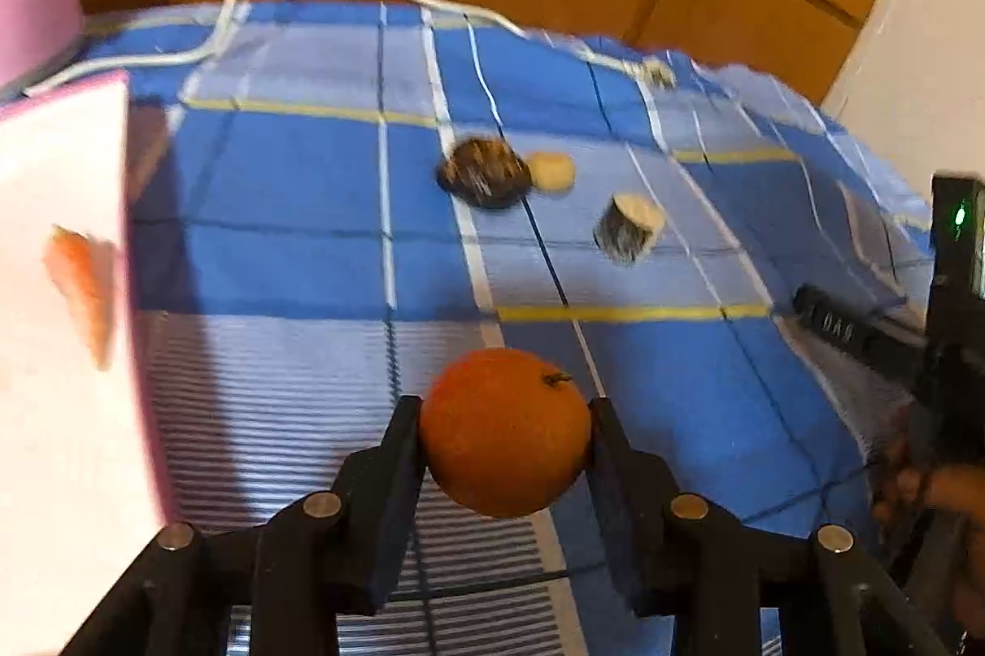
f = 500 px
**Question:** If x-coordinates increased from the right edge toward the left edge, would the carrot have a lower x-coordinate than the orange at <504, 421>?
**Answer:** no

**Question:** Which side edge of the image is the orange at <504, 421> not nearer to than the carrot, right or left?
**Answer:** left

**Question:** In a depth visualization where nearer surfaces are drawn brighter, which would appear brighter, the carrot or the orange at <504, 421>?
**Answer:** the orange

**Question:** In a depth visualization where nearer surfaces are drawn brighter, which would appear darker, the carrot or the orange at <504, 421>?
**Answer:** the carrot

